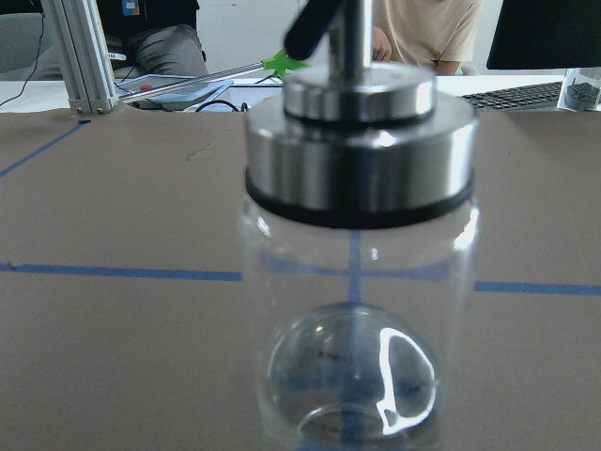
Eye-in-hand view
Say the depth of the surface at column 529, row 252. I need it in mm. 331 mm.
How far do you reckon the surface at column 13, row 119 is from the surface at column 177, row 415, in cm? 63.9 cm.
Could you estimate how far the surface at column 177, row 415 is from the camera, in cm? 21.9 cm.
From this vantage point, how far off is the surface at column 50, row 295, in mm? 302 mm.
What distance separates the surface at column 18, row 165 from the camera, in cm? 51.2 cm.
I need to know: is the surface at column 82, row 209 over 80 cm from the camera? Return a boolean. False
